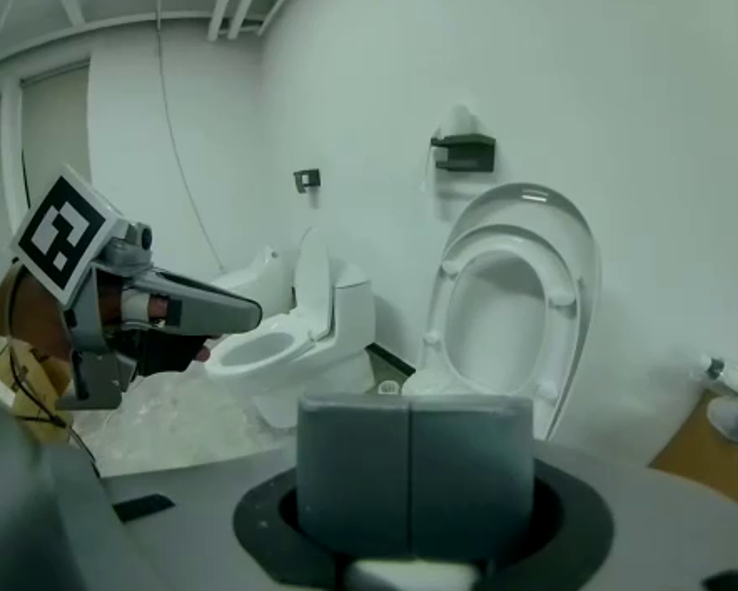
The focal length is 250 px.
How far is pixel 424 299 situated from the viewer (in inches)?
41.33

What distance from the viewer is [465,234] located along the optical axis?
487 millimetres

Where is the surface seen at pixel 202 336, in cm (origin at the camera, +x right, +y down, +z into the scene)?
(-14.5, 3.3, 20.5)

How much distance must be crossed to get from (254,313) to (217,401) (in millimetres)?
1458

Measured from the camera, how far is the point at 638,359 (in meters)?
0.401

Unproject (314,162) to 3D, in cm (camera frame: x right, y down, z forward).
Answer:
(-36.9, -84.8, 154.7)

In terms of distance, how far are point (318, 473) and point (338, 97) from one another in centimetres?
155.8

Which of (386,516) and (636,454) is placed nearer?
(386,516)

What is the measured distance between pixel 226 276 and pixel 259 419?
4.203ft

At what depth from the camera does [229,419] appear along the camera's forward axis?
1182 millimetres

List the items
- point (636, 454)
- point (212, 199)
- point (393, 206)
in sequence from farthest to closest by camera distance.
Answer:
point (212, 199) → point (393, 206) → point (636, 454)

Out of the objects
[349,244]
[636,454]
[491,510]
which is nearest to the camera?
[491,510]

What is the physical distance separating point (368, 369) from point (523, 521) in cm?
126.8

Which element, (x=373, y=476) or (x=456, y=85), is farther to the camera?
(x=456, y=85)

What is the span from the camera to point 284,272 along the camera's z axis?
195.8 centimetres

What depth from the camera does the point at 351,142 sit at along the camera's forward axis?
1.175 metres

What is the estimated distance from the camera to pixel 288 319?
120.5cm

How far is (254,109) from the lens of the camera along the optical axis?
7.150ft

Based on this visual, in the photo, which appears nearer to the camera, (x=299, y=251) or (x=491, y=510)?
(x=491, y=510)

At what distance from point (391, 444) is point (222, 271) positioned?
2976 mm

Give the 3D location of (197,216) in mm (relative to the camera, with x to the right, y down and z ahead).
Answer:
(-1719, -782, 2316)

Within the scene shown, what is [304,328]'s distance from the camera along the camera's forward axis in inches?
43.63

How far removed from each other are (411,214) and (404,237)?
11.0 cm
